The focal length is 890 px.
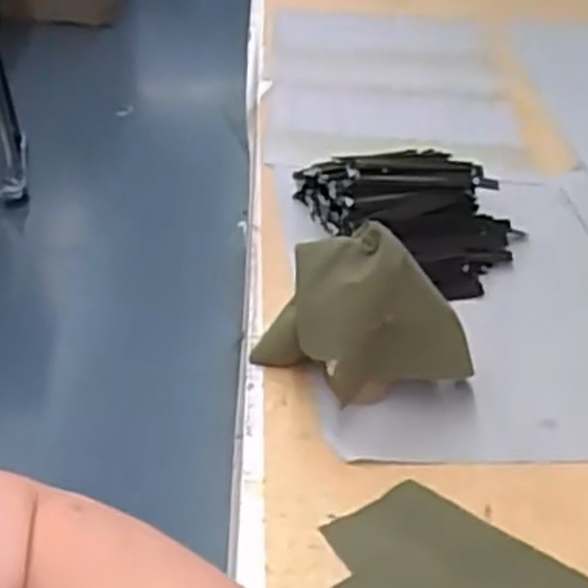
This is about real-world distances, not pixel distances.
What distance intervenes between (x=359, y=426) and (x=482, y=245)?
0.31 meters

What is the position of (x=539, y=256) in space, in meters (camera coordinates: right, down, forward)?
(0.276, -0.043, 1.026)

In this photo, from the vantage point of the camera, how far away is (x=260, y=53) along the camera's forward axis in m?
1.38

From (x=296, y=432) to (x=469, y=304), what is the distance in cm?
26.7

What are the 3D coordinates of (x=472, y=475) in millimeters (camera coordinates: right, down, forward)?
(151, 155, 771)

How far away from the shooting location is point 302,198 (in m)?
1.08

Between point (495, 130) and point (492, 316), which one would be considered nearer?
point (492, 316)

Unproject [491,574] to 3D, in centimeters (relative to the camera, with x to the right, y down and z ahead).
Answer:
(15.1, 21.6, 69.9)

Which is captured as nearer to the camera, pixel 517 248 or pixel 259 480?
pixel 259 480

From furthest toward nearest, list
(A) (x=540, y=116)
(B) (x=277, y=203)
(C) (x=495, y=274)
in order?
(A) (x=540, y=116) > (B) (x=277, y=203) > (C) (x=495, y=274)

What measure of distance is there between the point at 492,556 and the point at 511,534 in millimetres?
28

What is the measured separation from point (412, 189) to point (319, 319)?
308 mm

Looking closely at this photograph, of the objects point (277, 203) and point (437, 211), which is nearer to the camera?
point (437, 211)

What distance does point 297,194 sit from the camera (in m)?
1.09

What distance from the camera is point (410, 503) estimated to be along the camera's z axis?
2.429ft

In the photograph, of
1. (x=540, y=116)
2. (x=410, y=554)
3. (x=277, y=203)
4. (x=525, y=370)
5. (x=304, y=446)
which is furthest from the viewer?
(x=540, y=116)

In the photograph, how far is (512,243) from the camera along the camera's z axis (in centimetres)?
102.6

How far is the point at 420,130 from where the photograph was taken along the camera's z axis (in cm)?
134.1

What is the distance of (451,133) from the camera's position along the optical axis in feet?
4.29

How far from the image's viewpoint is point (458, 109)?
1.33 m

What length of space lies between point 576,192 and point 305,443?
0.53 meters

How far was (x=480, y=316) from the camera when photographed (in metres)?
0.94

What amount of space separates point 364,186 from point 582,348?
0.926 feet
